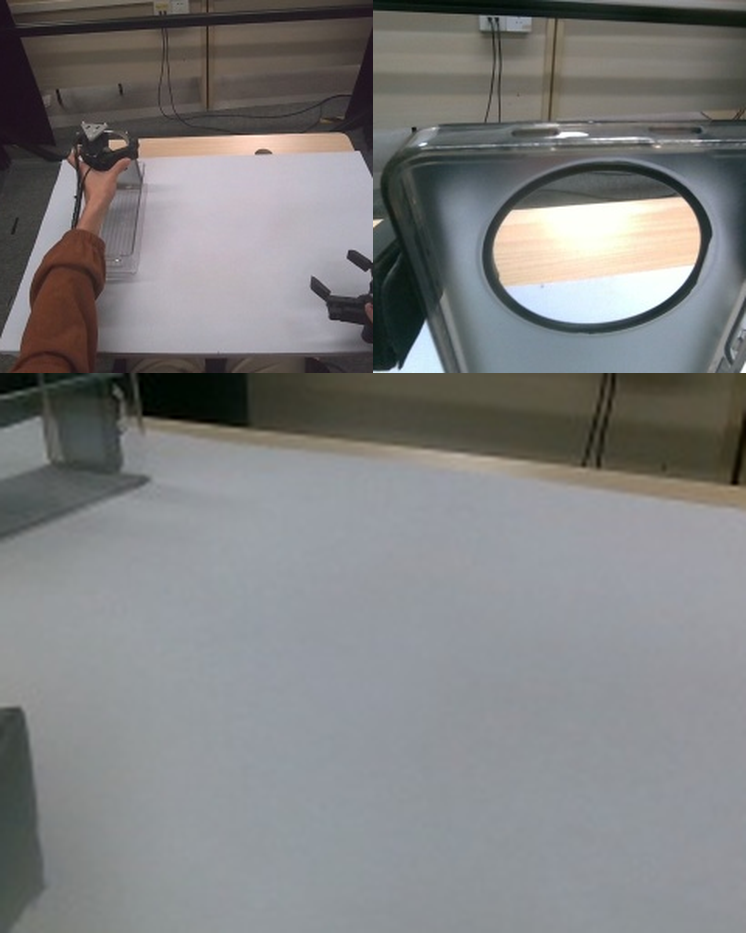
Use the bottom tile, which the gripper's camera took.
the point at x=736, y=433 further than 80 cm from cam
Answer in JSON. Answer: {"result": true}
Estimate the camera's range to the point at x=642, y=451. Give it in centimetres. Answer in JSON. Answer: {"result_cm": 153.2}
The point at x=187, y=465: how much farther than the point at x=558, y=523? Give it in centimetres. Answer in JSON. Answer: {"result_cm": 11.9}
